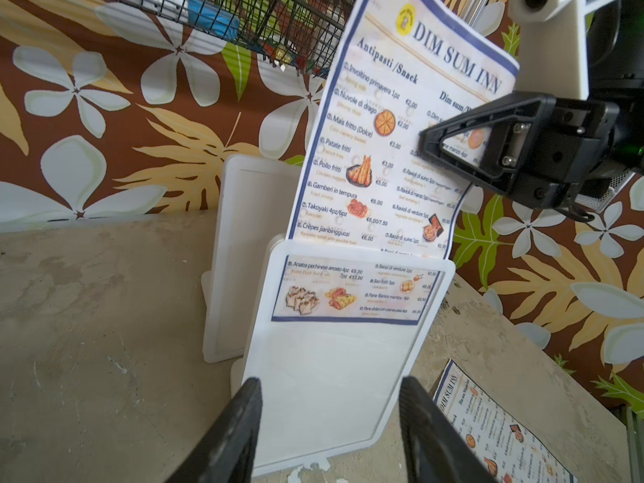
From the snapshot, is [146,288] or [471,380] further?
[471,380]

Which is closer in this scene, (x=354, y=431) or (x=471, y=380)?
(x=354, y=431)

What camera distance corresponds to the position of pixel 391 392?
276 mm

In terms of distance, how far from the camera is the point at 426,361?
429mm

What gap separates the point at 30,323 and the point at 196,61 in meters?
0.346

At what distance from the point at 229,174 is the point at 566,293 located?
0.728m

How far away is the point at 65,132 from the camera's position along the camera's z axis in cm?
35.1

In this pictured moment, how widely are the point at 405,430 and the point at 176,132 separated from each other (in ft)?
1.552

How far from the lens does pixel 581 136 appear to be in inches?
6.50

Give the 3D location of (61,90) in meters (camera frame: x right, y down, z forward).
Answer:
(-0.301, -0.164, 0.326)

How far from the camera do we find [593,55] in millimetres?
199

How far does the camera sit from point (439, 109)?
178 millimetres

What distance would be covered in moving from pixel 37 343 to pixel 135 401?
0.355 ft

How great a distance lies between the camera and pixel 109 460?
0.230 m

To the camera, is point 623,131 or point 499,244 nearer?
point 623,131

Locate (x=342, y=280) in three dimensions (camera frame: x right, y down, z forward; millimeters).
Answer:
(16, 26, 197)

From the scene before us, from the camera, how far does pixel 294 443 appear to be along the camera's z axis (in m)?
0.253

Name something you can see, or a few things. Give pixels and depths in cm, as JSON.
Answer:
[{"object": "upright menu", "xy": [367, 145], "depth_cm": 17.0}, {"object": "white rack", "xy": [325, 376], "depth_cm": 23.1}]
